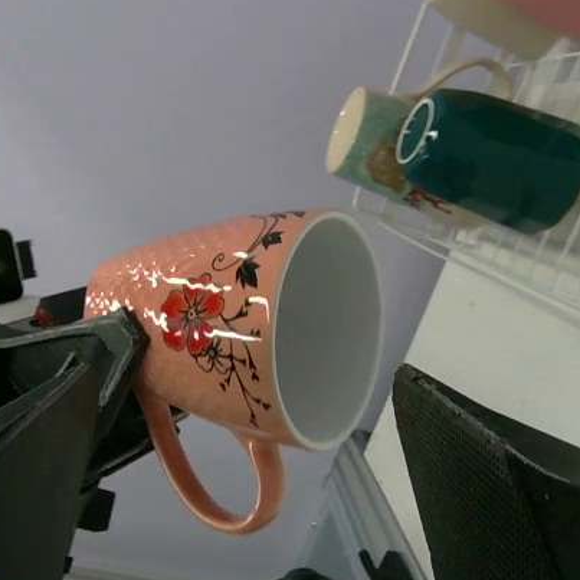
> In the camera image, which side of the dark green mug at (495, 157), right or left, is the one farther from the gripper?
Right
> Turning the photo 90 degrees so its right edge becomes the bottom, would the dark green mug at (495, 157) be above or below the gripper?
Below
> Is 'go right' good advice for getting the gripper to the cream floral mug at (369, 141), judging by the camera view?
Yes
> Sweeping right in the camera image, does the gripper travel away from or toward the cream floral mug at (369, 141)?
Toward
